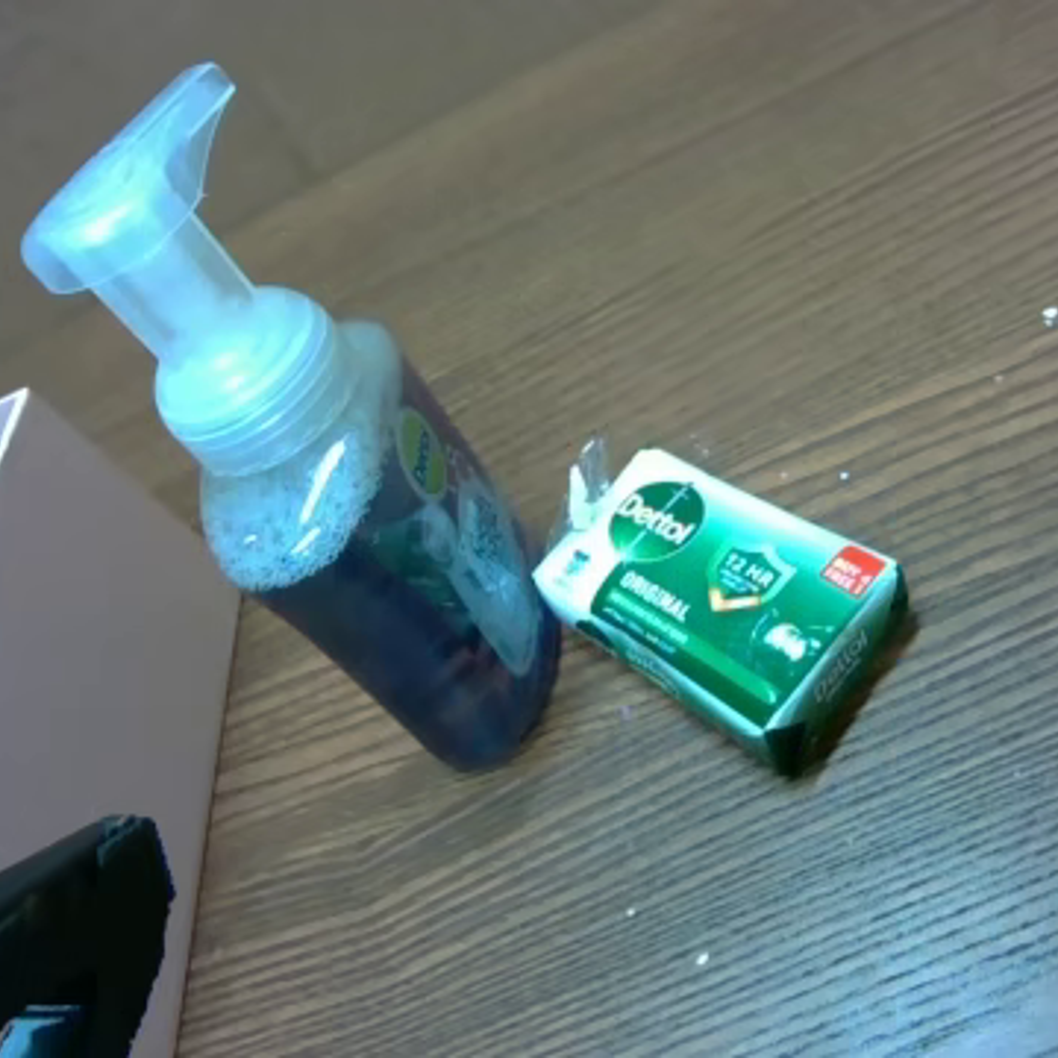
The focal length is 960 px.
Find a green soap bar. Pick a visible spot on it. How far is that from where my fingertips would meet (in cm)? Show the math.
Where the fingertips would meet: pixel (603, 875), depth ≈ 9.5 cm
Green soap bar: pixel (721, 592), depth ≈ 23.8 cm
Forward = object depth − fingertip depth = 23.8 − 9.5 = 14.3 cm
Right of the fingertips ≈ 2.9 cm
Down from the fingertips ≈ -1.8 cm
Total distance = √(forward² + right² + down²) = √(14.3² + 2.9² + (-1.8)²) = 14.7 cm
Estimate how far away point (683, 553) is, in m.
0.249
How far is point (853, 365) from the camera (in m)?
0.307
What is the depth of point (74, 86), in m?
0.523
